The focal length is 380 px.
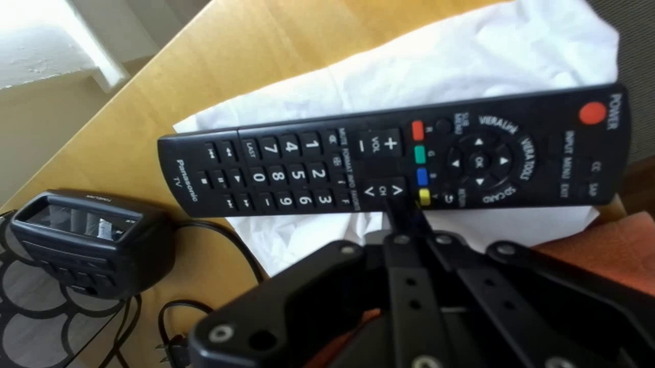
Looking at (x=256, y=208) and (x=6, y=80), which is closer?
(x=256, y=208)

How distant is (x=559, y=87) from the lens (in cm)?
14.7

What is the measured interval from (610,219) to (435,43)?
11.2 centimetres

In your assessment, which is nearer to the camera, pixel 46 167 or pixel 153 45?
pixel 46 167

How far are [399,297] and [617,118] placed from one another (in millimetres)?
114

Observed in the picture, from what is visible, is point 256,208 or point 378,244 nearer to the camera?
point 378,244

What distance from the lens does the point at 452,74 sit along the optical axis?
0.159m

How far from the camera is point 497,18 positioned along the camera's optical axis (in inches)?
5.76

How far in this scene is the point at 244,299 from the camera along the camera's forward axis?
3.81 inches

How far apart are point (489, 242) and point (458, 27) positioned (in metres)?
0.101

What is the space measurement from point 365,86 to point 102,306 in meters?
0.279

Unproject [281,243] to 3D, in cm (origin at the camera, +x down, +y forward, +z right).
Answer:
(3.5, 22.7, -2.9)

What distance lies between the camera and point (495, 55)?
0.151 meters

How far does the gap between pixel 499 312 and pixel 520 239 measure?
0.107 m

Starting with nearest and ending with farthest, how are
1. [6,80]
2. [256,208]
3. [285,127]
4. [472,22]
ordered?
[472,22] < [285,127] < [256,208] < [6,80]

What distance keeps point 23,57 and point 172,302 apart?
0.399 meters

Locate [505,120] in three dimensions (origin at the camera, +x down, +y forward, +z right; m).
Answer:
(-0.026, 0.150, 0.070)

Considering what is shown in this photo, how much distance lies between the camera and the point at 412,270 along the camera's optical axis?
103mm

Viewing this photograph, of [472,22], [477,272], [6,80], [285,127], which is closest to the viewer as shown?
[477,272]

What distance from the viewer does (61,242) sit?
227mm

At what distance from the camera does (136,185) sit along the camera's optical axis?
248mm

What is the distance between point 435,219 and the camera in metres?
0.184

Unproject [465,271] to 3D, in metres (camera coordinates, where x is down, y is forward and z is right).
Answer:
(0.024, 0.103, 0.037)
